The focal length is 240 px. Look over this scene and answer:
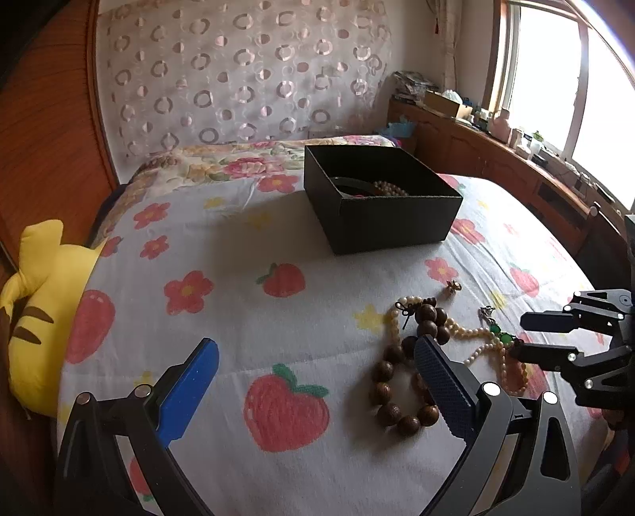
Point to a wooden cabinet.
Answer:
(516,167)

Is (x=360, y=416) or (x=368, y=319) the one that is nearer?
(x=360, y=416)

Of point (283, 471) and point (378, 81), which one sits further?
point (378, 81)

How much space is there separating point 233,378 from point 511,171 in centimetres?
155.8

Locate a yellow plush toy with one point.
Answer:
(40, 317)

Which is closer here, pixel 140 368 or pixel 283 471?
pixel 283 471

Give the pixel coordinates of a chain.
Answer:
(499, 335)

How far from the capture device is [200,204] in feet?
0.864

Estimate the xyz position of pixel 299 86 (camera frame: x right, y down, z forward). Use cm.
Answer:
(-13.7, -145.3, 153.2)

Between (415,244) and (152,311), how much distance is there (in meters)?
0.243

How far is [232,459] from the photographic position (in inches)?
3.88

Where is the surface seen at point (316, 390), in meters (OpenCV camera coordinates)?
(0.000, 0.071, 0.132)

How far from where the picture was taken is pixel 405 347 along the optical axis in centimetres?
14.3

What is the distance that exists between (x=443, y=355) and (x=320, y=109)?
6.985 ft

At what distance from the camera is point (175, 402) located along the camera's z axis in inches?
2.56

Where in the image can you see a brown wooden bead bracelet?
[401, 381]

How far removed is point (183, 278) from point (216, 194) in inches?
5.54

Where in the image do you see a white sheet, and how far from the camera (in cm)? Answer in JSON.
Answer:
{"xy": [277, 317], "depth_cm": 16.7}

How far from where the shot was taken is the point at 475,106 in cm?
131.2

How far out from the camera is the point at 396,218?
195 mm

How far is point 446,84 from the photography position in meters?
1.388

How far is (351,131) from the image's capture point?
1918mm

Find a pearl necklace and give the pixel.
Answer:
(472, 333)
